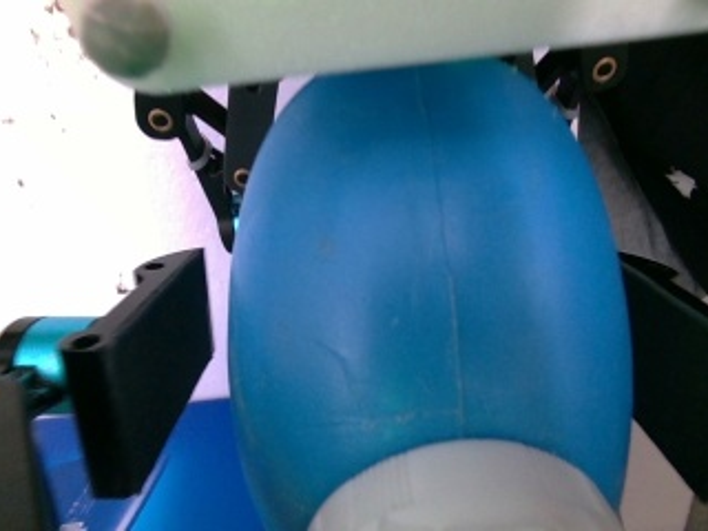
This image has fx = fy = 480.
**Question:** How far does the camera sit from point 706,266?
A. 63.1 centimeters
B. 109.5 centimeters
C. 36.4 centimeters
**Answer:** C. 36.4 centimeters

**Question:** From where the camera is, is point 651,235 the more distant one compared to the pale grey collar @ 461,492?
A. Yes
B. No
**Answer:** A. Yes

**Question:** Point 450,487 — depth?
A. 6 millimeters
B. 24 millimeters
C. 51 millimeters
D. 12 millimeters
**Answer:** C. 51 millimeters

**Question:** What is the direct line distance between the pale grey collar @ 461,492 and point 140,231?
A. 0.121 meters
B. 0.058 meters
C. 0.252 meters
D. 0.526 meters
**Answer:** C. 0.252 meters

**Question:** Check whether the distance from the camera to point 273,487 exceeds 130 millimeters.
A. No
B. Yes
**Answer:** A. No

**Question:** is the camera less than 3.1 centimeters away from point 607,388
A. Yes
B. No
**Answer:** B. No

